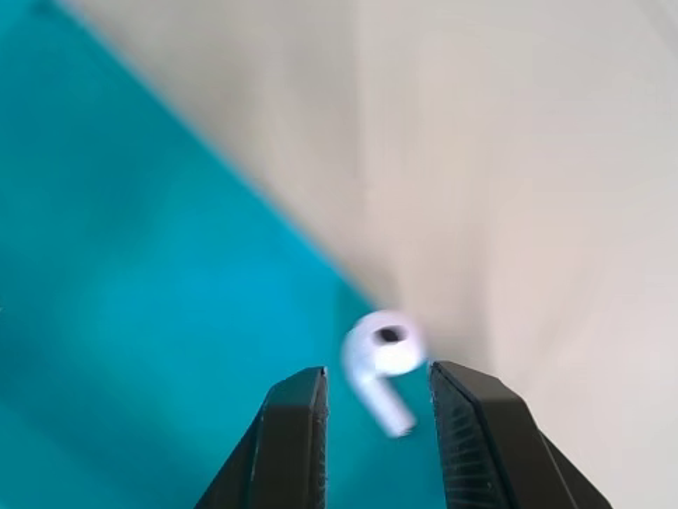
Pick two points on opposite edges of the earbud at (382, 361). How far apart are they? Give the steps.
Physical size ≈ 2.8 cm
Edge pixels: (373, 415), (391, 311)
Apparent size = √((391 - 373)² + (415 - 311)²) = 106 px
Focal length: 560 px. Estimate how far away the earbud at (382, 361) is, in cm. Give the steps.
Distance = focal length × physical size / apparent size = 560 × 2.8 / 106 = 14.8 cm
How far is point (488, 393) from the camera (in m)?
0.079
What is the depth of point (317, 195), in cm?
14.5
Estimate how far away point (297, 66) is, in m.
0.140
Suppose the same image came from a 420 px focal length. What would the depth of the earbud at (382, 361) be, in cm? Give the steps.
Distance = focal length × physical size / apparent size = 420 × 2.8 / 106 = 11.1 cm
